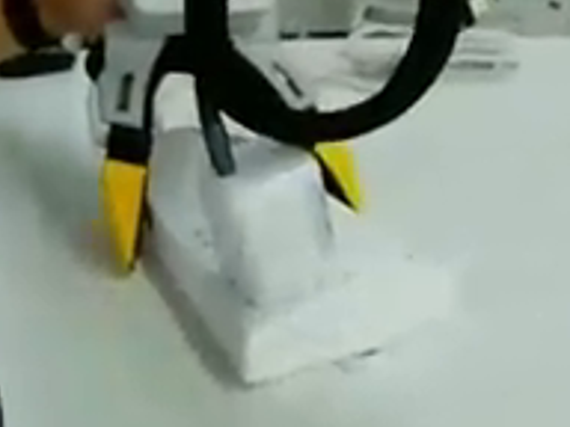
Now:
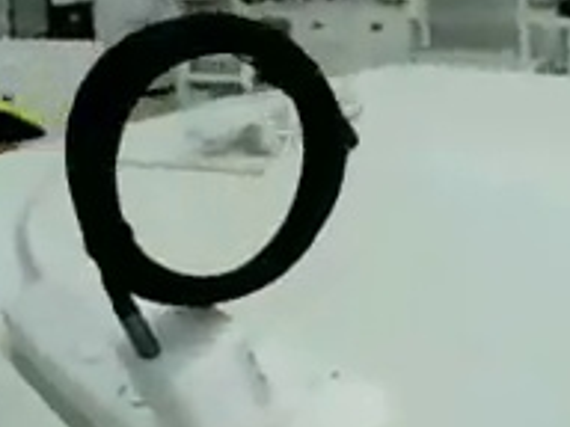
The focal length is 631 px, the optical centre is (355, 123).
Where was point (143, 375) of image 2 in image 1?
[212, 187]
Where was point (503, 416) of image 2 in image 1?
[563, 344]
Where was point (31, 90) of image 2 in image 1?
hidden
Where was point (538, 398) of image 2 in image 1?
out of view
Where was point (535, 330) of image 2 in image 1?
out of view
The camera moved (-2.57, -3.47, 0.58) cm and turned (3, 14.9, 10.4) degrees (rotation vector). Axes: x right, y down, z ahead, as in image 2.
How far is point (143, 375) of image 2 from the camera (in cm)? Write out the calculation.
Match in image 1: (212, 187)
Lens distortion: too large to triangulate
Depth by eye ≈ 17.8 cm
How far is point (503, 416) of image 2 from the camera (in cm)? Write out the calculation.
Match in image 1: (563, 344)
Lens distortion: too large to triangulate
Depth by eye ≈ 25.6 cm
